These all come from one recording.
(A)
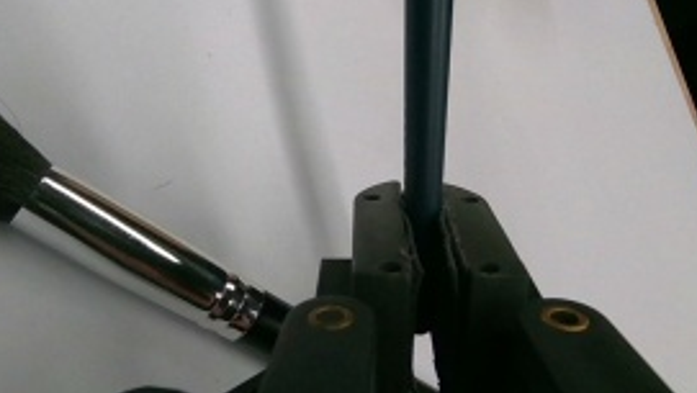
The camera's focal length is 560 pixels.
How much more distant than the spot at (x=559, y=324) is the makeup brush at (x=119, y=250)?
by 1.2 inches
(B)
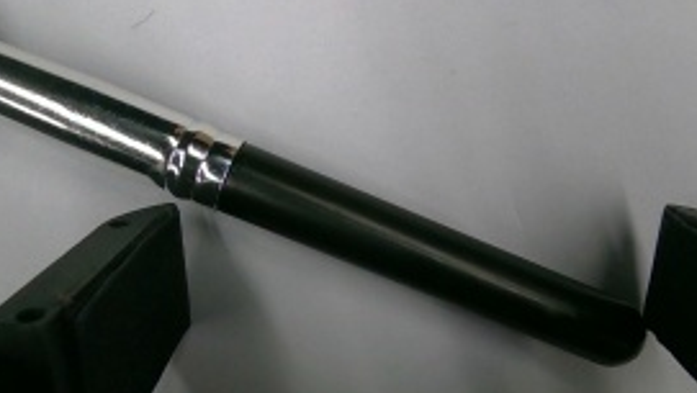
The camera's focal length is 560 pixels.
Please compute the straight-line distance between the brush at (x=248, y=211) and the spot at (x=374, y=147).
Looks like 1.0 inches.
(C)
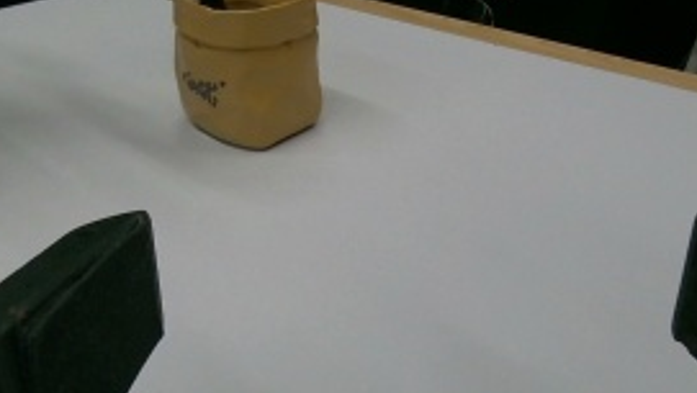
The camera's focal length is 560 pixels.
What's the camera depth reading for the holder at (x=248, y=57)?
The depth is 11.0 inches.
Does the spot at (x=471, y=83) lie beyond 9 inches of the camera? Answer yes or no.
yes
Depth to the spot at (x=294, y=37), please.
It's roughly 11.2 inches from the lens.
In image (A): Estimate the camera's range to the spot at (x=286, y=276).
5.2 inches.
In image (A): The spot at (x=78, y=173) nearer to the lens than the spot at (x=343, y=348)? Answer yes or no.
no
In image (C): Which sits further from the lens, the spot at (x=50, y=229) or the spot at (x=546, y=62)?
The spot at (x=546, y=62) lies farther out.
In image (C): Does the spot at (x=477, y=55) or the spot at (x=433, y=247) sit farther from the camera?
The spot at (x=477, y=55), by depth.
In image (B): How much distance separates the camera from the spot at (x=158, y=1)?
It's 3.8 inches away.
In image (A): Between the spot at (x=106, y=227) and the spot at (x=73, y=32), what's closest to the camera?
The spot at (x=106, y=227) sits closer.
